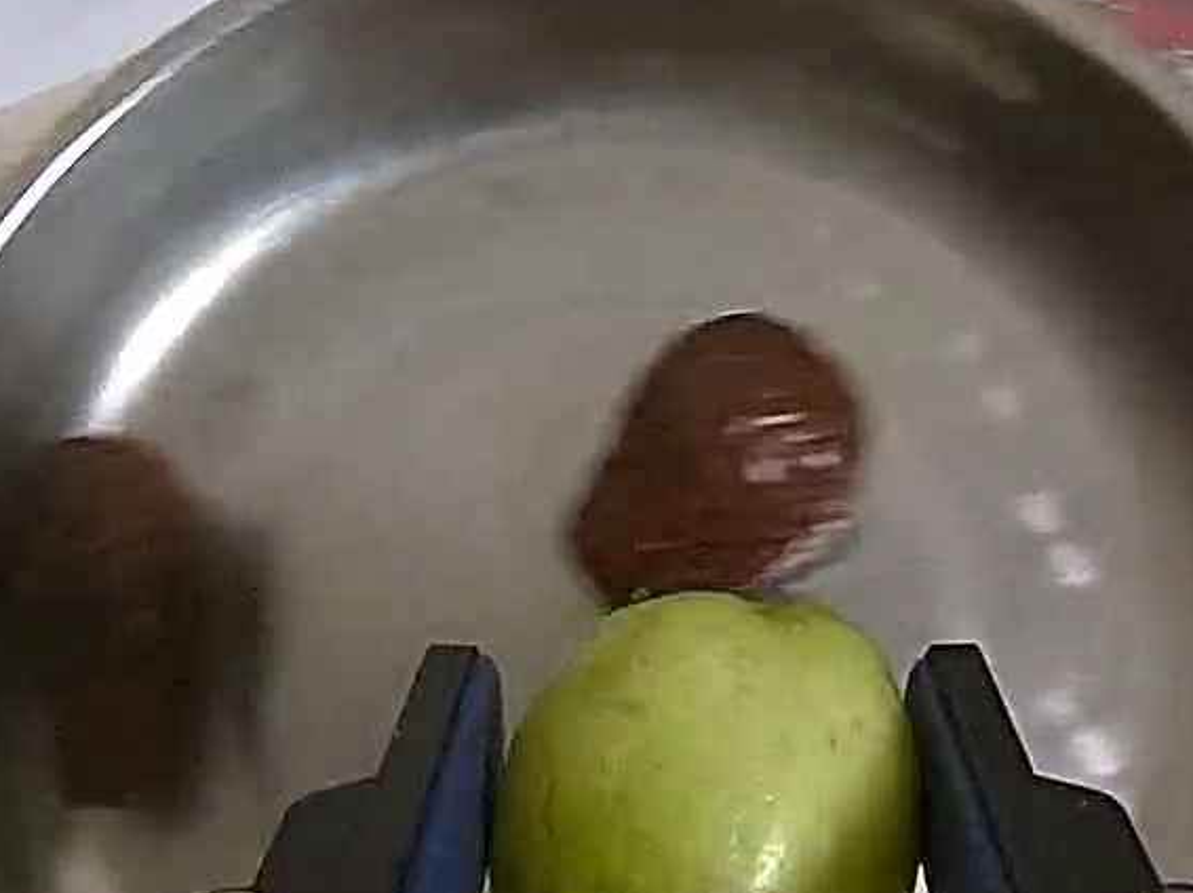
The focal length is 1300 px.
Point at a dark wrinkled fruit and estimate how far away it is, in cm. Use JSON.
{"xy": [724, 485], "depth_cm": 16.5}
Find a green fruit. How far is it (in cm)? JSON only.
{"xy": [713, 780], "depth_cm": 9.8}
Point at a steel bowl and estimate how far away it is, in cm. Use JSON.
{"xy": [374, 247], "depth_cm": 21.4}
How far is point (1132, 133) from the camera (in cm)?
18.2
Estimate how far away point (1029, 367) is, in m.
0.196
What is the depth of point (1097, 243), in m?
0.191
